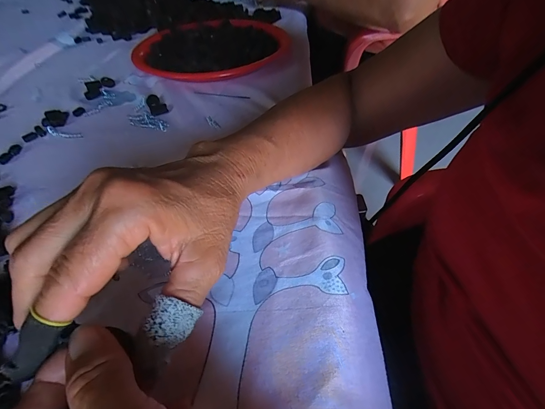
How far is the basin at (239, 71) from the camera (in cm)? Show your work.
Edges: (132, 63), (290, 39)
True size ≈ 27.6 cm
Size in pixels = sqrt((290 - 132)^2 + (63 - 39)^2) = 160 px
Focal length ≈ 300 px
Distance = focal length * true size / size in pixels = 300 * 27.6 / 160 = 51.8 cm
